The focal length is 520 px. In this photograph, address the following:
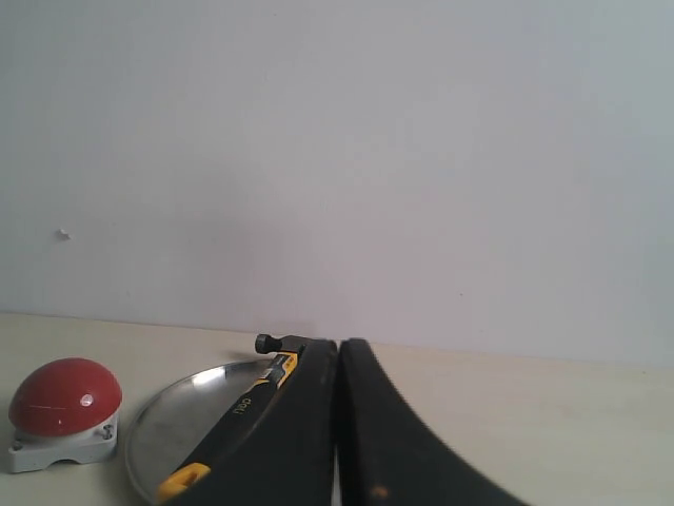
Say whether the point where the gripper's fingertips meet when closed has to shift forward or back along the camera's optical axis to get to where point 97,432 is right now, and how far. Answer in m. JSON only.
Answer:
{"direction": "forward", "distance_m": 0.347}

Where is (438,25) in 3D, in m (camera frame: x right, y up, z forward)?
(0.114, 0.229, 0.575)

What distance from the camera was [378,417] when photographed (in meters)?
0.08

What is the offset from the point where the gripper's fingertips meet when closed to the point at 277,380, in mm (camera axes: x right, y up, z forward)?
(-54, -106, 373)

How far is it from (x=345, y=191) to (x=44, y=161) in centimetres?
38.1

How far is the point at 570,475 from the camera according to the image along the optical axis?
466mm

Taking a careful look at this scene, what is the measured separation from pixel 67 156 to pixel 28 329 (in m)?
0.23

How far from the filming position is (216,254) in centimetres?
68.0

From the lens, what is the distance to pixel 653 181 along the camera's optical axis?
1.998 ft

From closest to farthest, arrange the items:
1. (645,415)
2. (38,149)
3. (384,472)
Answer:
(384,472), (645,415), (38,149)

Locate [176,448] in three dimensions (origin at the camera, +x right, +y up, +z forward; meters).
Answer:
(-0.142, -0.191, 0.466)

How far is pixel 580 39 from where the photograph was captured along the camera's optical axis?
569 mm

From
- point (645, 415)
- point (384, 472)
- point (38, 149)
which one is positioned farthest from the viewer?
point (38, 149)

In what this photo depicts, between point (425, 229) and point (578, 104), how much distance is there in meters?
0.22

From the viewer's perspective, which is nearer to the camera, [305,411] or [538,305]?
[305,411]

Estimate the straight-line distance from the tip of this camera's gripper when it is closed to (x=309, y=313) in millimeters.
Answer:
582

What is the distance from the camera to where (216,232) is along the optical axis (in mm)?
670

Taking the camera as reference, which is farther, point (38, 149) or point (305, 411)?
point (38, 149)

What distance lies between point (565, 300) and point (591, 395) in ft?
0.38

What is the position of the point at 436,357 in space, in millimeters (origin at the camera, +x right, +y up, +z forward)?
(131, -160, 672)

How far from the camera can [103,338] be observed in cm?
67.4

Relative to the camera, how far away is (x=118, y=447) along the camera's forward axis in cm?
47.4

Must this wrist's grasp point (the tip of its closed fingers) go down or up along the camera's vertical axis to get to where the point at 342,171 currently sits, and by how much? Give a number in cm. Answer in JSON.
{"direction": "up", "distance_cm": 10.9}

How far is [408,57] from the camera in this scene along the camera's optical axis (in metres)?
0.59

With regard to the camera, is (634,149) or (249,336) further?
(249,336)

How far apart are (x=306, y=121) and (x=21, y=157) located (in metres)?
0.36

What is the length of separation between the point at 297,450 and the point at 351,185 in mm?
572
